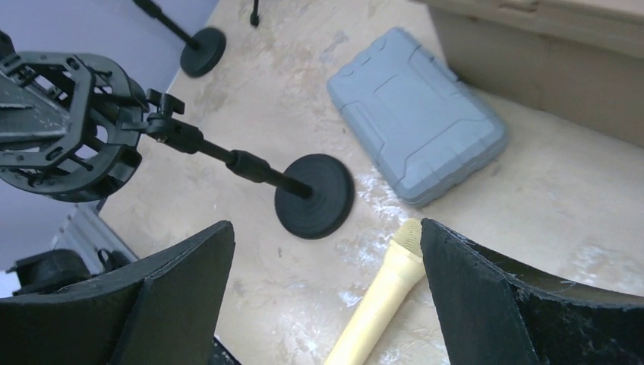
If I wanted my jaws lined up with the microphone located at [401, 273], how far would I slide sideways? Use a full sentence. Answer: Centering the tool tip on the microphone located at [401, 273] calls for a sideways translation of 2.8 inches to the right.
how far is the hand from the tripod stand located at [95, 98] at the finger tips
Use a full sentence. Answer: Measured at the fingertips, my distance to the tripod stand located at [95, 98] is 7.4 inches.
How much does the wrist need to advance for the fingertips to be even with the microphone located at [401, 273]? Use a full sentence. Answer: In the pointing direction, the distance still to close between the jaws and the microphone located at [401, 273] is 2.8 inches.
